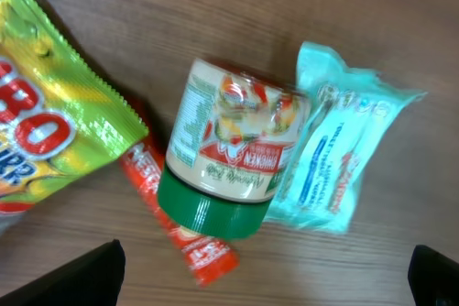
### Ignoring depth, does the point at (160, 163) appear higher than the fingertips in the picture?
Yes.

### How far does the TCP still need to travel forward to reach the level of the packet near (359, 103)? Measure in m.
0.108 m.

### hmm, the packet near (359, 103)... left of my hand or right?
Right!

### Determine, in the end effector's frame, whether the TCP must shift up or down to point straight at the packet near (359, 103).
Up.

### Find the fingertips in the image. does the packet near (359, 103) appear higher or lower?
Higher.

